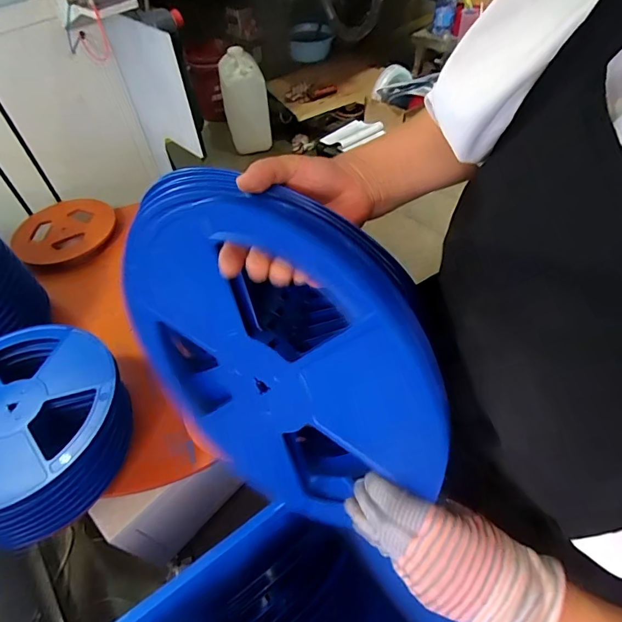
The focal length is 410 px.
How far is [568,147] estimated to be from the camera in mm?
199

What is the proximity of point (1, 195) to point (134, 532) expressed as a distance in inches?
39.50

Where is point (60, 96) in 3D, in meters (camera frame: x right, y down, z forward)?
(-0.699, -0.598, 1.152)

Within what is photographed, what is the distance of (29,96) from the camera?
3.711ft

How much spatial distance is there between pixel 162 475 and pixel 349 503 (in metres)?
0.481

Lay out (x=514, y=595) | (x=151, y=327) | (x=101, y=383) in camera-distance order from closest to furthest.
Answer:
1. (x=514, y=595)
2. (x=151, y=327)
3. (x=101, y=383)

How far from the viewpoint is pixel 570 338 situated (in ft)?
0.668

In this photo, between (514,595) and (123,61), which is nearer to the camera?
(514,595)

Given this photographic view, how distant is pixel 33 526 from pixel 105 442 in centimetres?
14.6

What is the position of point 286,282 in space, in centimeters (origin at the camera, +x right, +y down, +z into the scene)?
(-1.7, -1.9, 27.4)

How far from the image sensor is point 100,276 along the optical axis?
1.071 meters

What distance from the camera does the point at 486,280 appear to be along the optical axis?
25.6 cm

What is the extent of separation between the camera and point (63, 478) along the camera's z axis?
60.9cm

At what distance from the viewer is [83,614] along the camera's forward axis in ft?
3.322

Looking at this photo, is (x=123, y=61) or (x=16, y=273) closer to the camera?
(x=16, y=273)

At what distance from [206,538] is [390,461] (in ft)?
3.442

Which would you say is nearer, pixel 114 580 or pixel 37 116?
pixel 114 580

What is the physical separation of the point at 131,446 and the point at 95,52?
1027 millimetres

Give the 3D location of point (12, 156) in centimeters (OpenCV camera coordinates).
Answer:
(-83.1, -43.0, 115.0)

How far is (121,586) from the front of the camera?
1036 mm

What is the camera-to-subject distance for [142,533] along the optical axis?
834mm

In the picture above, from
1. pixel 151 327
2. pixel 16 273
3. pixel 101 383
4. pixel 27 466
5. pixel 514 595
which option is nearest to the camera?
pixel 514 595

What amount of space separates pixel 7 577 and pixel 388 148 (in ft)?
4.430
